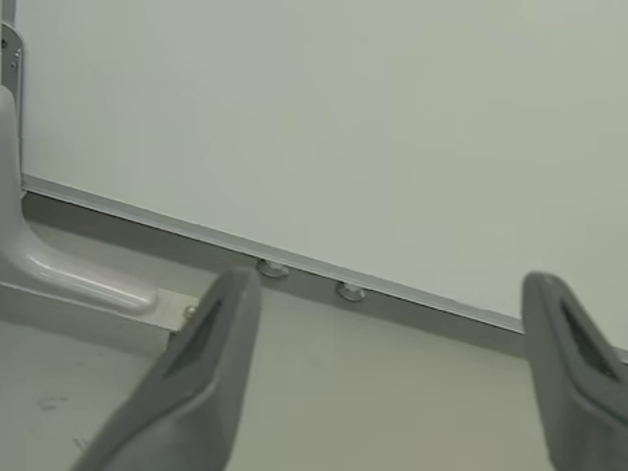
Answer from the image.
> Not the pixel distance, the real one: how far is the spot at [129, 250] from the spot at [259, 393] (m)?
0.234 metres
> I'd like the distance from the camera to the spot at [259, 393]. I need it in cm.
67.0 centimetres
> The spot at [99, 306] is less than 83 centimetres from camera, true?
yes
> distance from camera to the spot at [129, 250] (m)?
0.769 metres
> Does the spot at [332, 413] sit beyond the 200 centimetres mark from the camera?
no
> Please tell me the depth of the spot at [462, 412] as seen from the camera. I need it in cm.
72.7 centimetres
